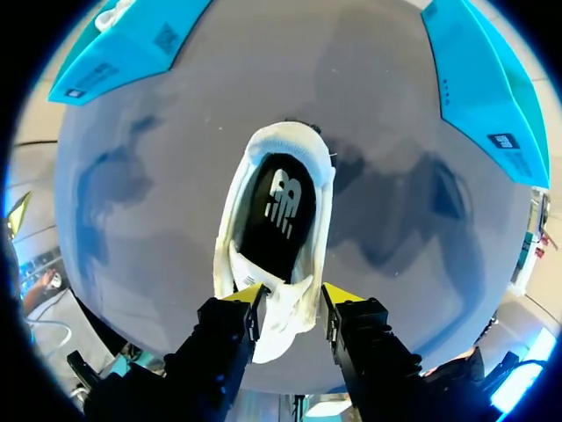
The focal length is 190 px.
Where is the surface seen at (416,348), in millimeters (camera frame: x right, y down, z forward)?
(295, 316, 281)

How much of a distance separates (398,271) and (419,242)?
0.171 feet

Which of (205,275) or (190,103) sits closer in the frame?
(190,103)

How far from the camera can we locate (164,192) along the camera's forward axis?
0.199 meters

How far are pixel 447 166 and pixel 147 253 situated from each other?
1.553ft

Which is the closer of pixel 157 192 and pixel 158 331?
pixel 157 192

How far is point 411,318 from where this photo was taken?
0.831ft

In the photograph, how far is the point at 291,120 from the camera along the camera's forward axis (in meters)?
0.186

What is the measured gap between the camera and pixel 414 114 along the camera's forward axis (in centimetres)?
18.2

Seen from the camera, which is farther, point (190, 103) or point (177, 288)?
point (177, 288)

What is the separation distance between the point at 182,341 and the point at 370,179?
1.428 ft

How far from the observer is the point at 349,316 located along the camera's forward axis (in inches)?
2.85

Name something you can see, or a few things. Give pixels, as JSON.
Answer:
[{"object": "white tongue", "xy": [285, 308]}]

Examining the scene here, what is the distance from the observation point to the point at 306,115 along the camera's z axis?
0.607 ft

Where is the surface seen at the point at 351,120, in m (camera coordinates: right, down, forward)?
(0.067, -0.110, 0.186)

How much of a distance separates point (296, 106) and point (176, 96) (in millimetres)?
165

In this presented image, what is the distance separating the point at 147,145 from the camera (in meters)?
0.184

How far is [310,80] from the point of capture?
0.175m
